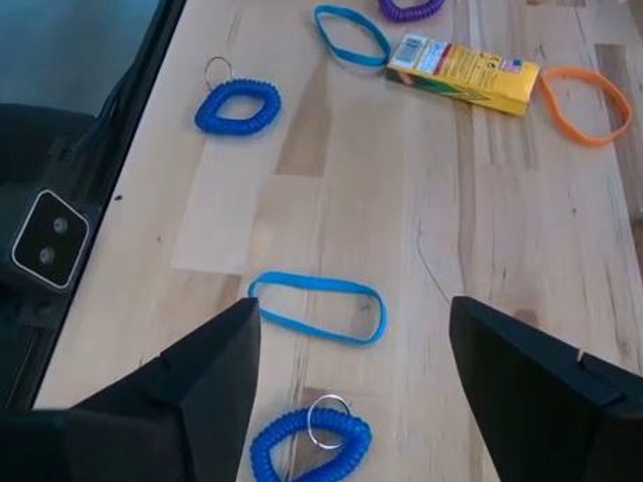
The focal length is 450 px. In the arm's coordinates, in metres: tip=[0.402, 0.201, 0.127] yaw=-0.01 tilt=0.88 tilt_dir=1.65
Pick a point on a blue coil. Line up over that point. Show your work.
Blue coil: at (313, 445)
Where the gripper would land: (372, 403)
Gap right in the picture: about -0.029 m
Gap up in the picture: about -0.019 m
Picture right, in the arm's axes = (cos(yaw), sin(yaw)) = (cos(-0.01), sin(-0.01)) = (1.000, -0.010)
Picture up, in the arm's axes = (-sin(yaw), cos(yaw)) = (0.010, 1.000)
Move = gap right * picture right + gap up * picture up = -0.029 * (1.000, -0.010) + (-0.019) * (0.010, 1.000) = (-0.029, -0.019) m
New position = tip + move = (0.402, 0.201) + (-0.029, -0.019) = (0.373, 0.182) m
Length of the move = sqrt((-0.029)^2 + (-0.019)^2) = 0.035 m
Lined up already (within 0.02 m)? 0.035 >= 0.02, so no
